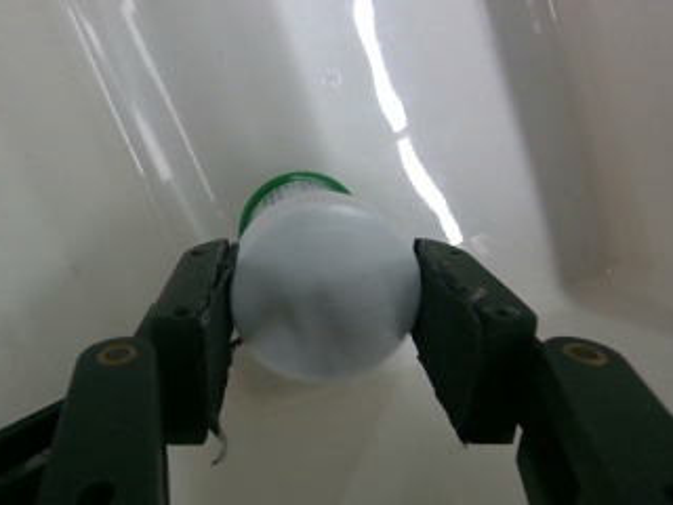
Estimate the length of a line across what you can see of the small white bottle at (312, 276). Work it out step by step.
Physical size ~ 3.7 cm
Edges: (234, 276), (419, 276)
Apparent size = 419 - 234 = 185 px
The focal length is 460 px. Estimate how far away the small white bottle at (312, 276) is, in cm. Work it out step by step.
Distance from the camera = focal length * physical size / apparent size = 460 * 3.7 / 185 = 9.2 cm
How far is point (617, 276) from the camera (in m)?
0.170
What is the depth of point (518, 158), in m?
0.162
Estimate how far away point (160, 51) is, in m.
0.157
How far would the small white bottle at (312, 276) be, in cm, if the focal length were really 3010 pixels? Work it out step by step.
Distance from the camera = focal length * physical size / apparent size = 3010 * 3.7 / 185 = 60.2 cm
